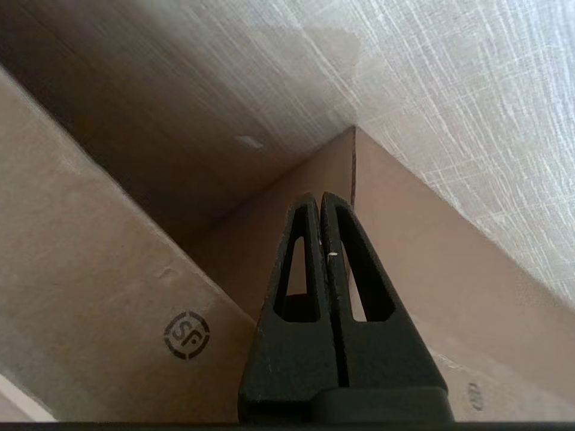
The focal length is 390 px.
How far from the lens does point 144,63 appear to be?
181 mm

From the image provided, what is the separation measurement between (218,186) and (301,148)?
0.06 meters

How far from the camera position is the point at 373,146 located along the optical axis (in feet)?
0.63

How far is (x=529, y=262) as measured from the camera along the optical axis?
0.842 ft

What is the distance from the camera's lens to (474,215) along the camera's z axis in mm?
228

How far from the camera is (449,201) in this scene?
0.22 m

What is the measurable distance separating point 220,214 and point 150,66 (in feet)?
0.36

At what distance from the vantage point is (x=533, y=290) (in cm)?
25.5

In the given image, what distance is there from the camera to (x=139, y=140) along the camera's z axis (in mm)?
221

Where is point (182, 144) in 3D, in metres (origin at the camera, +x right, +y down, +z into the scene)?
(-0.061, -0.041, 0.219)

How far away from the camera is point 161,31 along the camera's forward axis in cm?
16.7

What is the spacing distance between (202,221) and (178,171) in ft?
0.16

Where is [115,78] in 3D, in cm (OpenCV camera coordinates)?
(-8.7, -6.9, 19.0)

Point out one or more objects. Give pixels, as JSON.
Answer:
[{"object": "lid", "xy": [22, 239]}]
